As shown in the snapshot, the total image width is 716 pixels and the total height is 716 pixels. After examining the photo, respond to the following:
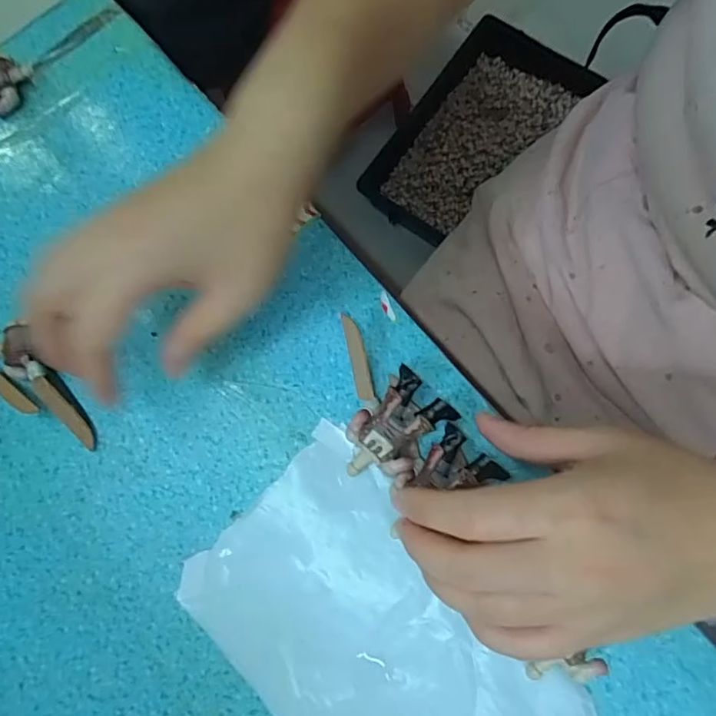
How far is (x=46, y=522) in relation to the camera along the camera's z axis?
0.27m

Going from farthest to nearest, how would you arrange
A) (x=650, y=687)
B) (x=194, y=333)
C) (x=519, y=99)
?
(x=519, y=99)
(x=650, y=687)
(x=194, y=333)

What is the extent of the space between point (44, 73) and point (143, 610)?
1.028 feet

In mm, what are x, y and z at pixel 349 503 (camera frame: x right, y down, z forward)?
(-4, 75, 272)

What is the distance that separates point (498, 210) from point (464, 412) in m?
0.21

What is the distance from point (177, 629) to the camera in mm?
264

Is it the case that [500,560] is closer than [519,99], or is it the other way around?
[500,560]

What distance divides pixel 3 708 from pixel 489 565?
0.816 feet

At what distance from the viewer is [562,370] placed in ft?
1.31

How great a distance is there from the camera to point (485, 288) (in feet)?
1.38

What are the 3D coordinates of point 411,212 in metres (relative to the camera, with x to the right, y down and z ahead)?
(0.105, -0.287, 1.037)

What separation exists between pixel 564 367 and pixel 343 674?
10.28 inches

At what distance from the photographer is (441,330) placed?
1.450 feet

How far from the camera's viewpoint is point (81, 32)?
32.3 cm

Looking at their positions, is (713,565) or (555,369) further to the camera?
(555,369)

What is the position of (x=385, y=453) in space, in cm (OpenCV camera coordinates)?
(1.3, 4.7, 26.0)

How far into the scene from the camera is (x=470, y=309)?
427mm

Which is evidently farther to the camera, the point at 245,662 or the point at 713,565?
the point at 245,662

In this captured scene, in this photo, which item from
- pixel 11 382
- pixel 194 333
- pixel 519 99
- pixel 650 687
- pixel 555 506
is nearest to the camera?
pixel 555 506

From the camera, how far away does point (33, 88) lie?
12.41 inches

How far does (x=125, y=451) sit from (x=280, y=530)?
3.65 inches

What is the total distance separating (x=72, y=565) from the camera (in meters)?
0.27

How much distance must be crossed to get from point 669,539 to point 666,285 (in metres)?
0.20
